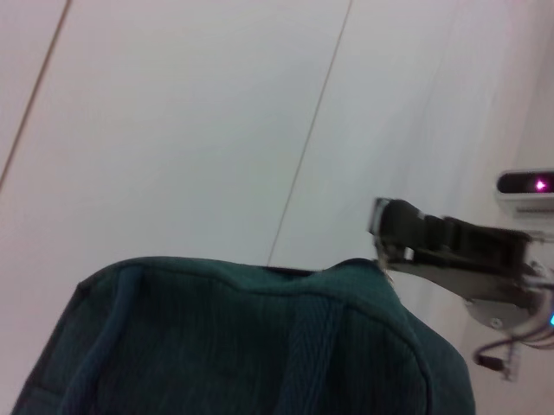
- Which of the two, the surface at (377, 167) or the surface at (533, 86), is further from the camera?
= surface at (533, 86)
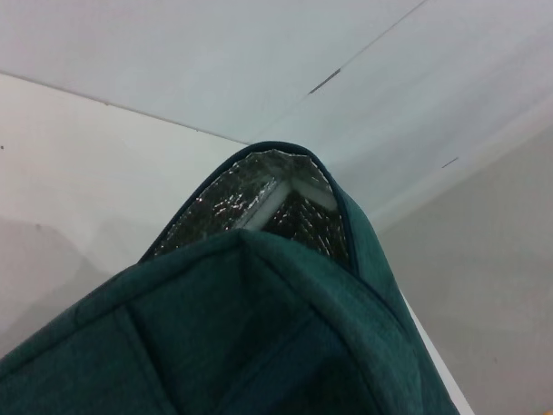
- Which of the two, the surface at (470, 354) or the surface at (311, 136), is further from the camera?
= surface at (470, 354)
